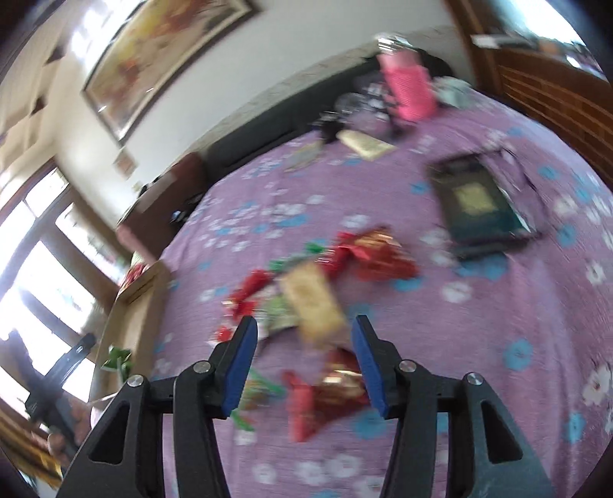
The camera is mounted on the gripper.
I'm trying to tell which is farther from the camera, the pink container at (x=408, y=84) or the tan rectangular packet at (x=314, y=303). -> The pink container, by depth.
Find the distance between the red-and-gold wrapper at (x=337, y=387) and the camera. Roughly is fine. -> 13 centimetres, roughly.
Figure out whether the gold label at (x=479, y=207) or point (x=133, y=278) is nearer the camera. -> the gold label at (x=479, y=207)
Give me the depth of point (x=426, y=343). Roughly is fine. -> Depth: 14 centimetres.
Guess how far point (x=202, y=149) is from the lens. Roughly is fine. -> It's 176 centimetres away.
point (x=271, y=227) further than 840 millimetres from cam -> no
